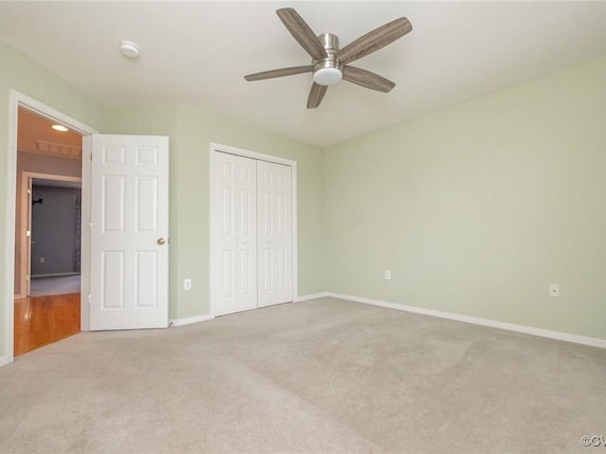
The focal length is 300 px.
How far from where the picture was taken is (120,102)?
11.3 feet

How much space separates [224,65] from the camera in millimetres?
2700

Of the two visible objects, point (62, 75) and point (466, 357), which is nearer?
point (466, 357)

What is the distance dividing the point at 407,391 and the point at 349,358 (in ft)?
1.90

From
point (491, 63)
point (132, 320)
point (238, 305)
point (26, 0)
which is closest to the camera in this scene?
point (26, 0)

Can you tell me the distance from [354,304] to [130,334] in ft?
9.19

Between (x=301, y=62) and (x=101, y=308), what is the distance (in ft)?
10.3

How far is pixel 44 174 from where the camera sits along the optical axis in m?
5.18

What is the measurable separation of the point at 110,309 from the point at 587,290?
179 inches

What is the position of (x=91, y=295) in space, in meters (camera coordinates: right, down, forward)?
(-2.18, 0.71, 3.14)

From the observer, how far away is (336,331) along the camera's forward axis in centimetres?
305

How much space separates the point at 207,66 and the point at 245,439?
2.83 metres

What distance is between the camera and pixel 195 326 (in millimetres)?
3318

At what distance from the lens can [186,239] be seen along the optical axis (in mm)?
3523

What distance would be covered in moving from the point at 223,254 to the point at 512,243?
128 inches

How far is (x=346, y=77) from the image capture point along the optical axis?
2.36m

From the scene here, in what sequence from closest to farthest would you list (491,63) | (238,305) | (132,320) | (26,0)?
(26,0)
(491,63)
(132,320)
(238,305)

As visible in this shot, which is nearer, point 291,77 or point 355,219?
point 291,77

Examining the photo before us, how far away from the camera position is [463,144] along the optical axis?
343cm

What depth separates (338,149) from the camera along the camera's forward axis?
4.92m

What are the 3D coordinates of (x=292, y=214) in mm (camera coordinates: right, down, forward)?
(-152, -188, 4670)

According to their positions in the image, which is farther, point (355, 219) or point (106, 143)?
point (355, 219)

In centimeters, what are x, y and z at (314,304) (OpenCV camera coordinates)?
(17, 112, 438)
